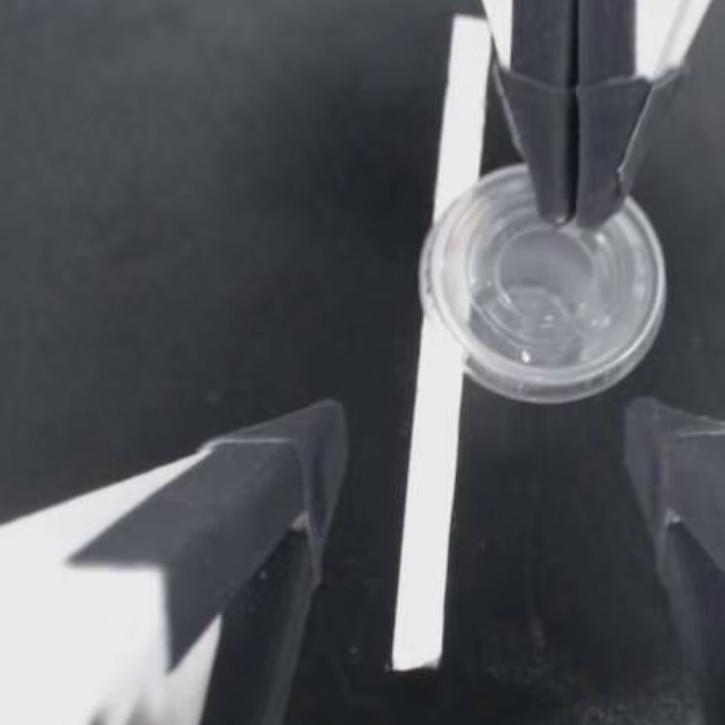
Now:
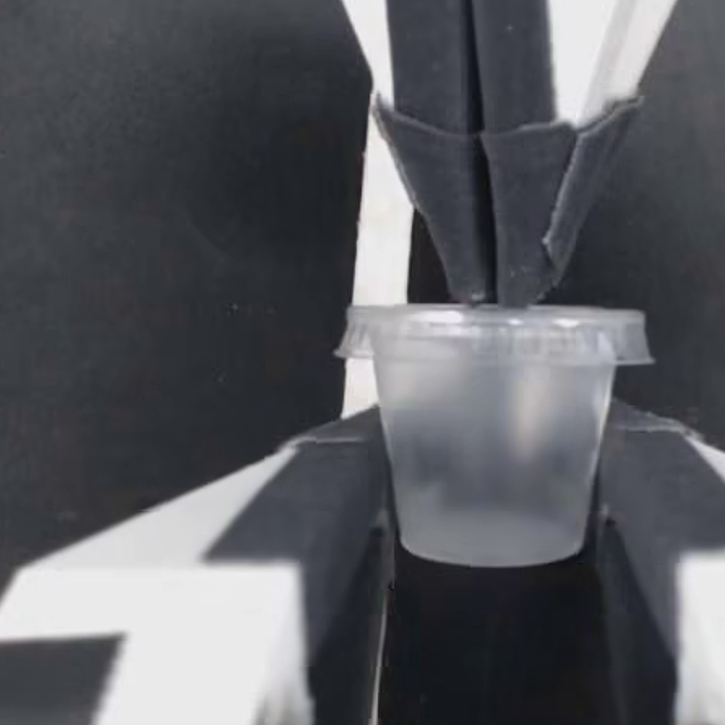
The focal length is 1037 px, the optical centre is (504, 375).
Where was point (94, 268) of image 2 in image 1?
[230, 218]
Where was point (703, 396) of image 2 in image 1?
[701, 324]
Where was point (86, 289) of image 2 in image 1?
[224, 234]
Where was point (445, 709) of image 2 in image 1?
[501, 555]
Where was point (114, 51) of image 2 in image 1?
[243, 51]
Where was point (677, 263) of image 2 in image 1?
[682, 221]
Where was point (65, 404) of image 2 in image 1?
[210, 321]
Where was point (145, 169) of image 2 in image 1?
[268, 143]
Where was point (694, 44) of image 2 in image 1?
[699, 49]
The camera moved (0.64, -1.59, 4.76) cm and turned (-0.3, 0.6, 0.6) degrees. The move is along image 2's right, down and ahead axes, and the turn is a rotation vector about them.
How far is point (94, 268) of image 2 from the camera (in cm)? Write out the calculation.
In image 1: (230, 218)
Lens distortion: small
With the camera's turn undone = (230, 218) rotated by (0.3, -0.6, -0.6) degrees = (216, 215)
Parallax in x = 216 - 94 = 122 px
Pixels from centre = 216 - 504 = -288 px
Depth = (focal length * move right - pixels from centre * move ahead) / parallax = (1037 * 0.64 - (-288) * 4.76) / 122 = (663.68 - (-1370.88)) / 122 = 2034.56 / 122 = 16.7 cm
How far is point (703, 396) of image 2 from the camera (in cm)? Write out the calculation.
In image 1: (701, 324)
Lens distortion: small
With the camera's turn undone = (701, 324) rotated by (0.3, -0.6, -0.6) degrees = (689, 317)
Parallax in y = 317 - 396 = -79 px
Pixels from centre = 317 - 375 = -58 px
Depth = (focal length * move down - pixels from centre * move ahead) / parallax = (1037 * (-1.59) - (-58) * 4.76) / (-79) = (-1648.83 - (-276.08)) / (-79) = -1372.75 / (-79) = 17.4 cm
